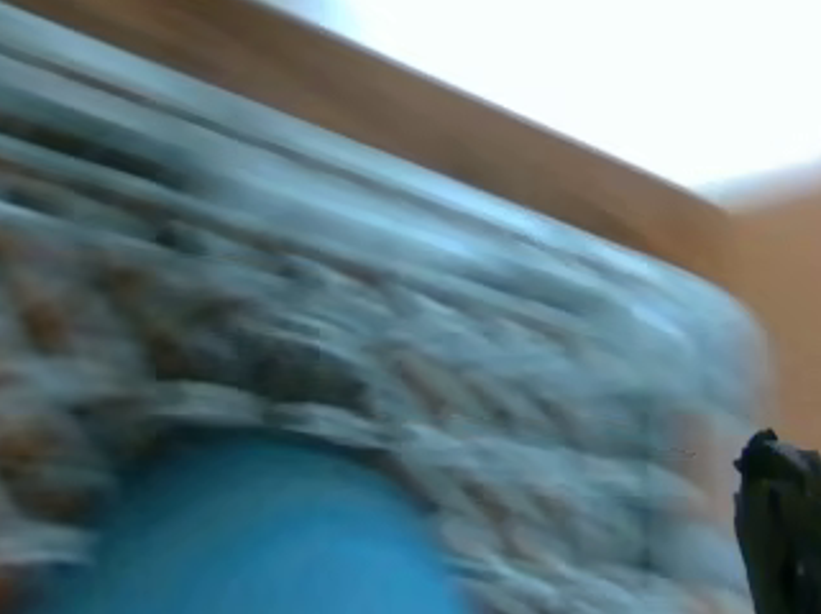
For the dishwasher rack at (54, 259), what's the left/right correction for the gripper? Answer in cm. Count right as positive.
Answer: -11.1
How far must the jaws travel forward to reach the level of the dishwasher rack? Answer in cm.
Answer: 24.1
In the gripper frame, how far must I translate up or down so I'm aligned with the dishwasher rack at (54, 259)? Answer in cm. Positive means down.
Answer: 9.3
